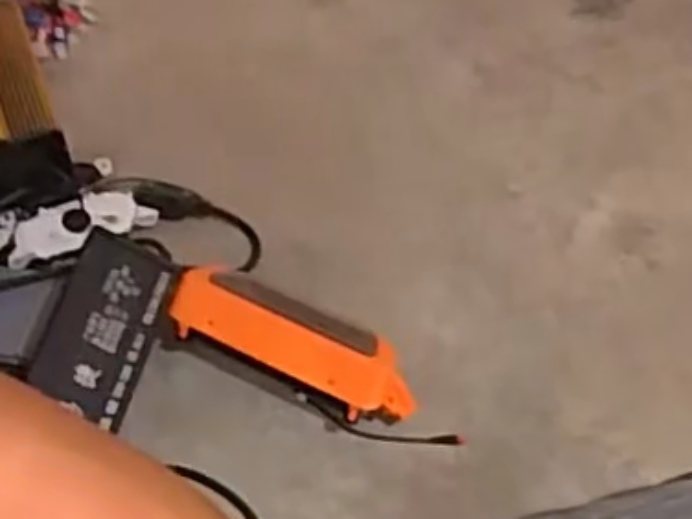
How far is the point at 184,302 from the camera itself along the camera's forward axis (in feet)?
3.49

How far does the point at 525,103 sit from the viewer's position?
1322 millimetres

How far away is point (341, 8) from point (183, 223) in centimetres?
42.1

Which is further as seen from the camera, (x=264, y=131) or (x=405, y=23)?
(x=405, y=23)

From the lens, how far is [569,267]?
1.17 m

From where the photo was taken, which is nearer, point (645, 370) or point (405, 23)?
point (645, 370)

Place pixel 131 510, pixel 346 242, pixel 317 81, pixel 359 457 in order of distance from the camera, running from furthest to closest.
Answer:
pixel 317 81
pixel 346 242
pixel 359 457
pixel 131 510

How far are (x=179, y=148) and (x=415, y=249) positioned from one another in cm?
29.7

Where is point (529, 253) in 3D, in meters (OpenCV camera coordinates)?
(0.195, -0.007, 1.166)

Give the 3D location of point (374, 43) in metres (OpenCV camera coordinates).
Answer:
(0.036, -0.269, 1.366)

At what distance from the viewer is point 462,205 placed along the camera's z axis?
3.928 feet

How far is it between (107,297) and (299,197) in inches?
10.48

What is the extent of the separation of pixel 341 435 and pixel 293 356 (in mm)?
99

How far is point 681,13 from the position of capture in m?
1.45

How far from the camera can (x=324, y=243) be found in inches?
46.00

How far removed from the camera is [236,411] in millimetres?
1084

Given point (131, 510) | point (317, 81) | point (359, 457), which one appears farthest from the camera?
point (317, 81)

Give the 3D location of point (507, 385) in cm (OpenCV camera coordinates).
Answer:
(16.1, 12.6, 109.4)

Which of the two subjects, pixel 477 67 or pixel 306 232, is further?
pixel 477 67

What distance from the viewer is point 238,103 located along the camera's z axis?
1297mm

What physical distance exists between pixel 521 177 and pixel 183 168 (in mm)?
380

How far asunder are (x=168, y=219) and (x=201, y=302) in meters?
0.16

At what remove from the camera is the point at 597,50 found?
139.2 cm
